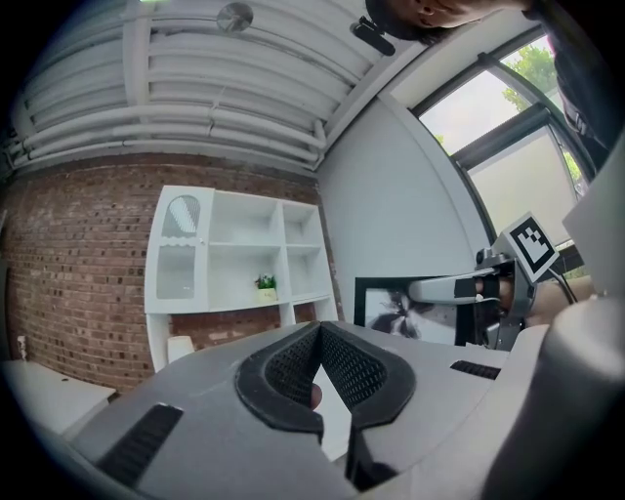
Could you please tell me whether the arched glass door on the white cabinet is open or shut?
The arched glass door on the white cabinet is shut.
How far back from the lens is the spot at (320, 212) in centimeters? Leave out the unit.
153.9
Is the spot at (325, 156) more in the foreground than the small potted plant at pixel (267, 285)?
No.
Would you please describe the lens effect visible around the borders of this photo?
Fisheye distortion with dark corners
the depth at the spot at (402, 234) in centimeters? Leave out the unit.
86.5
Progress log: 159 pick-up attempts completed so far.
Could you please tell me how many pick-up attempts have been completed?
So far, 159 pick-up attempts have been completed.
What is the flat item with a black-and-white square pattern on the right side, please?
It appears to be a fiducial marker, a printed tag with a black-and-white pattern.
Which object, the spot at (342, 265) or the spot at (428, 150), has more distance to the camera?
spot at (342, 265)
